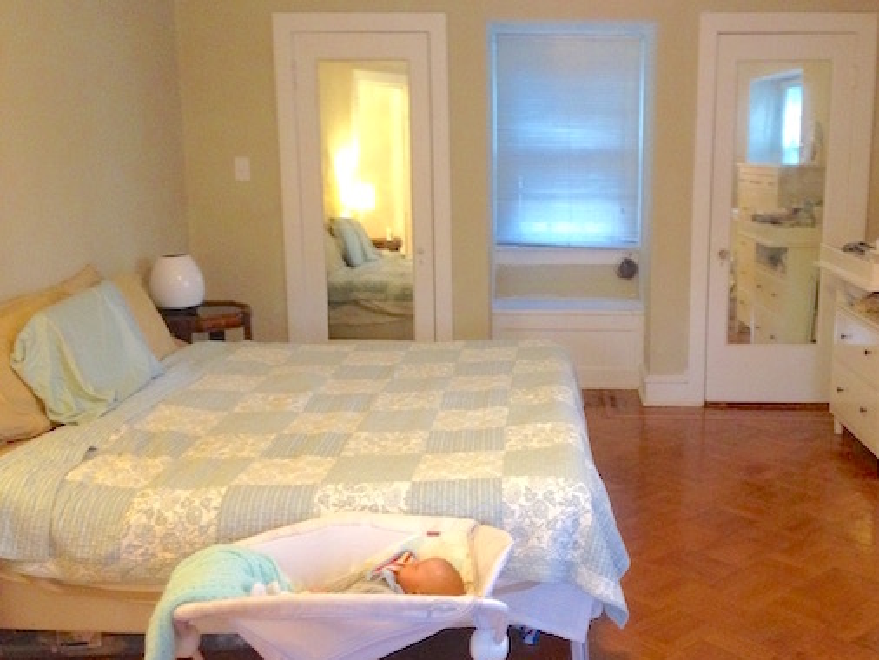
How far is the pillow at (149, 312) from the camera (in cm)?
383.4
